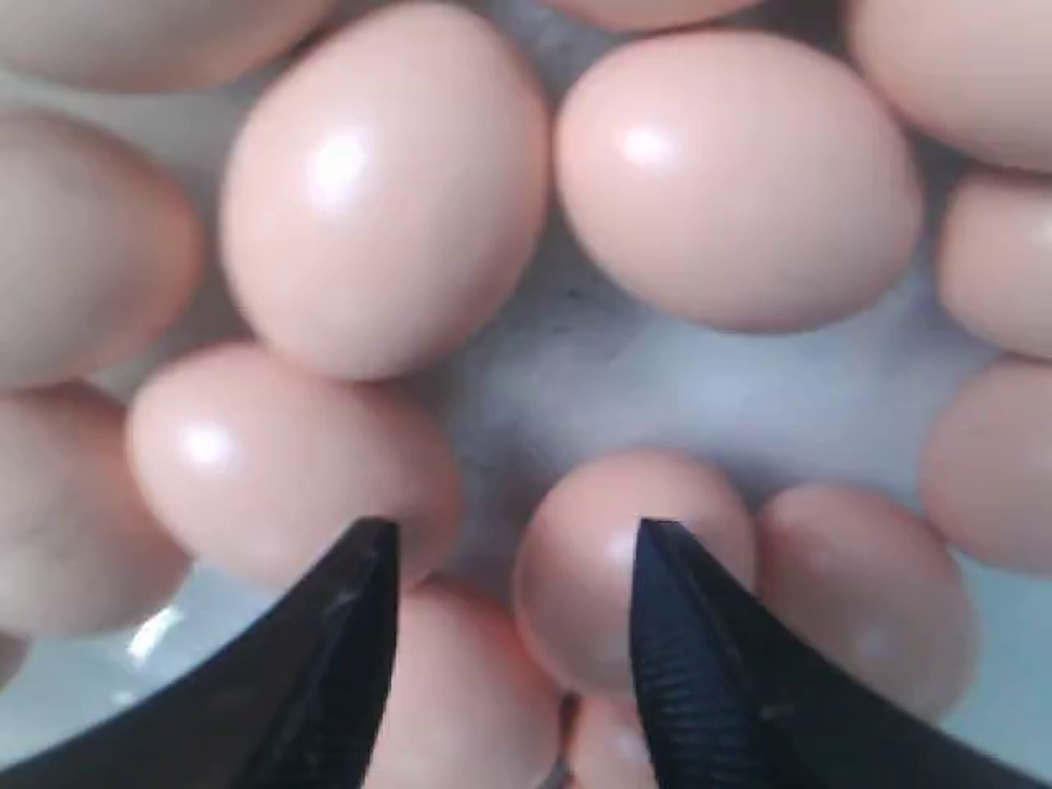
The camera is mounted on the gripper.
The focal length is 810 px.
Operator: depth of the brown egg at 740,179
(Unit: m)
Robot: 0.100 metres
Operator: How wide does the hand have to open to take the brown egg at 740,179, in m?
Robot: 0.046 metres
